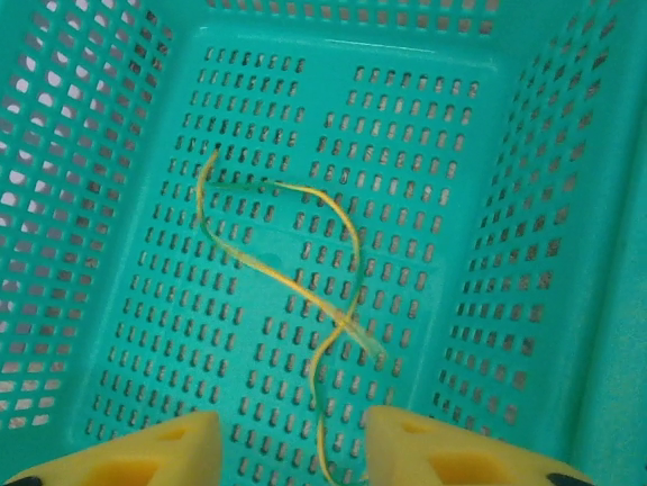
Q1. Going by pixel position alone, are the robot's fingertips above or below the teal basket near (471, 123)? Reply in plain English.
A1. The robot's fingertips appear below the teal basket near (471, 123) in the image.

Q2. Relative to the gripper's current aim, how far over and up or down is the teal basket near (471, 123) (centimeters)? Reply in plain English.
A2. Relative to where the gripper currently aims, the teal basket near (471, 123) lies 9.5cm to the right and 4.1cm up.

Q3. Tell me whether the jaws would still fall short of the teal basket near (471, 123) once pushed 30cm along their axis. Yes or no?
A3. No.

